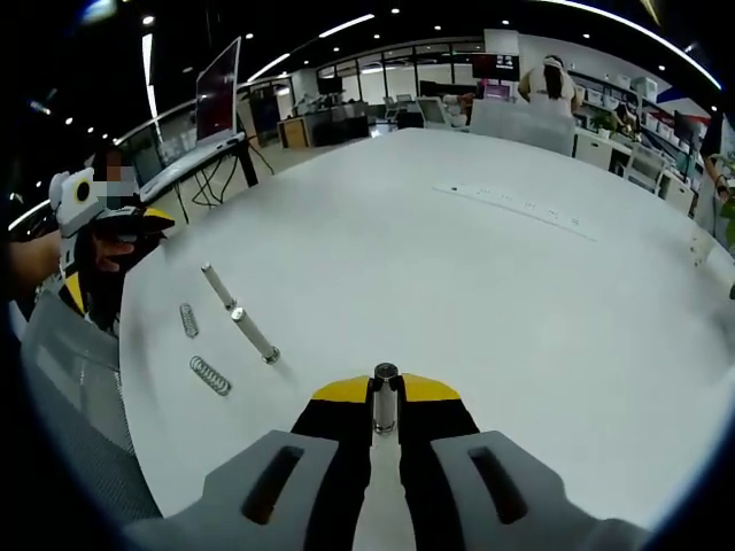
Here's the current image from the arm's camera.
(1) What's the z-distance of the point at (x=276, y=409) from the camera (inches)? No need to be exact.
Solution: Around 6 inches
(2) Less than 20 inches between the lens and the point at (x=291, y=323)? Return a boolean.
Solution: True
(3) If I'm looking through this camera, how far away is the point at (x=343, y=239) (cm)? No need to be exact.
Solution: Around 31 centimeters
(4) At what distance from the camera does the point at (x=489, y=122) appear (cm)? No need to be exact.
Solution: Around 79 centimeters
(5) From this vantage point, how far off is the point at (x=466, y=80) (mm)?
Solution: Around 4025 millimeters
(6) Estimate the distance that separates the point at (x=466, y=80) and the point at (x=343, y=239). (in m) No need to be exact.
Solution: Around 6.03 meters
